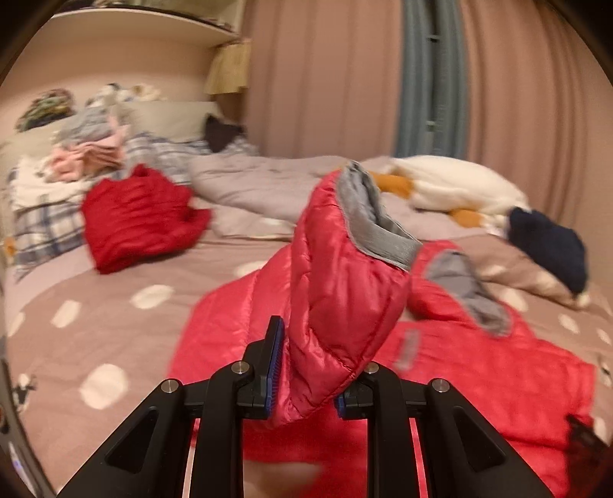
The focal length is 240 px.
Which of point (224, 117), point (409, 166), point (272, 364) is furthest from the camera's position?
point (224, 117)

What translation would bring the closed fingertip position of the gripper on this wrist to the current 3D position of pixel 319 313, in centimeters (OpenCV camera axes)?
(0.4, -1.9, -5.7)

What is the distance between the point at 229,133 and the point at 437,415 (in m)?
1.313

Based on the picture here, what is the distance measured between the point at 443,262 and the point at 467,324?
12.6 centimetres

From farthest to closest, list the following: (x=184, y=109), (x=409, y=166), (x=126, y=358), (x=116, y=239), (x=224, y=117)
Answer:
(x=224, y=117) > (x=184, y=109) > (x=409, y=166) > (x=116, y=239) > (x=126, y=358)

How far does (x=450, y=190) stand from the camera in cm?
52.8

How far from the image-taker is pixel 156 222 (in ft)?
1.352

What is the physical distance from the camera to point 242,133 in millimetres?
1172

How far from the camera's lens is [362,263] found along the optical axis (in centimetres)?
6.8

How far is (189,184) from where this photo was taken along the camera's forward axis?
29.84 inches

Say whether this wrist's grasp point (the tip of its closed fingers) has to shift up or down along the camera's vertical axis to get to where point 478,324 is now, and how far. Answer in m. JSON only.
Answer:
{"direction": "down", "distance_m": 0.047}

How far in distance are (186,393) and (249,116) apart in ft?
5.213

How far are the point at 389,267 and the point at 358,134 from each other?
128.4 centimetres

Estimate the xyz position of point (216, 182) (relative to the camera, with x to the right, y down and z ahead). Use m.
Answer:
(-0.293, -0.261, 0.704)

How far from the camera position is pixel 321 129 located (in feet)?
3.876

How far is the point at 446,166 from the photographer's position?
1.802 feet

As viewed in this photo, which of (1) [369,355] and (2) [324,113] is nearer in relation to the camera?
(1) [369,355]

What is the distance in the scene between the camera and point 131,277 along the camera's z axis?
333 mm

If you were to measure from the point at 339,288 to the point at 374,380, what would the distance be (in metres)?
0.034

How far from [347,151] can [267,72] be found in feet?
2.391

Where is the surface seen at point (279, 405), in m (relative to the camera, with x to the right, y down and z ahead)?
(-0.010, 0.053, 0.076)

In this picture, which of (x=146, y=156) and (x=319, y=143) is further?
(x=319, y=143)

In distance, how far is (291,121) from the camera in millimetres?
1216

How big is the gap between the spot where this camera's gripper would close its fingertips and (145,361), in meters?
0.212

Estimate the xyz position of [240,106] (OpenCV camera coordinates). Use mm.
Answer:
(-429, -1018, 1262)

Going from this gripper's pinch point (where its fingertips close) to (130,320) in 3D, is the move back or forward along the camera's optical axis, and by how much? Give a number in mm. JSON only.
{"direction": "forward", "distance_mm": 123}

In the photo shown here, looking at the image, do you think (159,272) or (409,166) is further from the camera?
(409,166)
